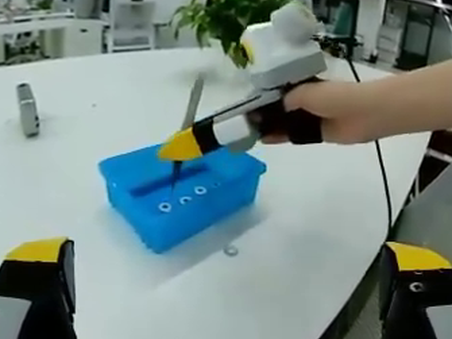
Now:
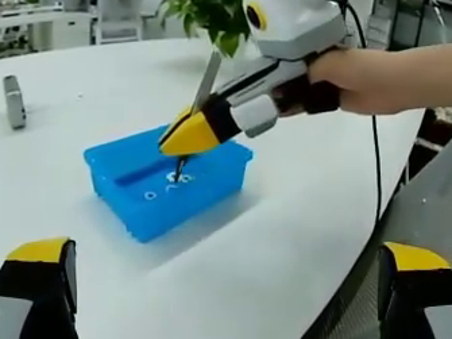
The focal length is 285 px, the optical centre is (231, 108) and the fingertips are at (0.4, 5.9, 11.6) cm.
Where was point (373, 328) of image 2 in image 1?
[380, 338]
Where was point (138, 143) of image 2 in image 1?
[151, 155]
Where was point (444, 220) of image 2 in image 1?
out of view
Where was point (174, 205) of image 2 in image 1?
[188, 217]
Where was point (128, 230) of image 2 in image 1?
[143, 240]
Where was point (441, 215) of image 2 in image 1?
[450, 226]
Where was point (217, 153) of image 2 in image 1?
[228, 166]
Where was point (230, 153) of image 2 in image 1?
[242, 166]
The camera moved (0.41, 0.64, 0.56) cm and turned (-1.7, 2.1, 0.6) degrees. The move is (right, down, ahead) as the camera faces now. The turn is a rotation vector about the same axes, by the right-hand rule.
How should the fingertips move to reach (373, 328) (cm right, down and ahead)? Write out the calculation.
In image 1: (380, 338)
Lens distortion: too large to triangulate
Estimated depth ≈ 16.9 cm
Right of the camera ≈ 12.3 cm
Down from the camera ≈ 19.2 cm
From the fingertips = (right, down, depth) - fingertips = (12.3, 19.2, 16.9) - (0.4, 5.9, 11.6) = (11.9, 13.3, 5.3) cm
Between the fingers? no
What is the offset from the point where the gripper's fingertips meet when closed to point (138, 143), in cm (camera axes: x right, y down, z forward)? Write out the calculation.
In image 1: (151, 155)
Lens distortion: small
With the camera's turn undone = (151, 155) rotated by (1.7, -2.1, -0.6) degrees = (140, 148)
Shift in y = 148 - 143 = 5 px, too small to triangulate
Estimated depth ≈ 34.0 cm
Right of the camera ≈ -11.6 cm
Down from the camera ≈ 4.4 cm
From the fingertips = (right, down, depth) - fingertips = (-11.6, 4.4, 34.0) - (0.4, 5.9, 11.6) = (-12.0, -1.5, 22.4) cm
Between the fingers? no
